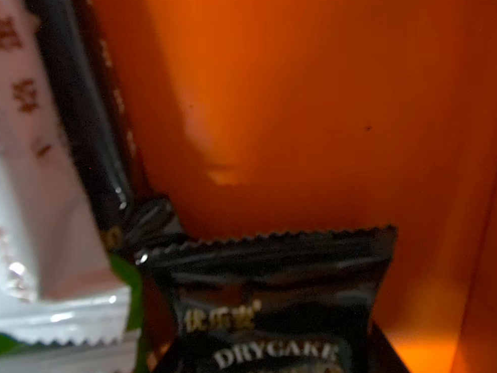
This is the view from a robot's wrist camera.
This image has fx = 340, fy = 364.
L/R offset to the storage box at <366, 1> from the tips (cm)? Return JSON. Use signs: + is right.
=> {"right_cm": 1.7}
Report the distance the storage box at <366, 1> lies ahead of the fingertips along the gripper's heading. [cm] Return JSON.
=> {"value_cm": 0.6}
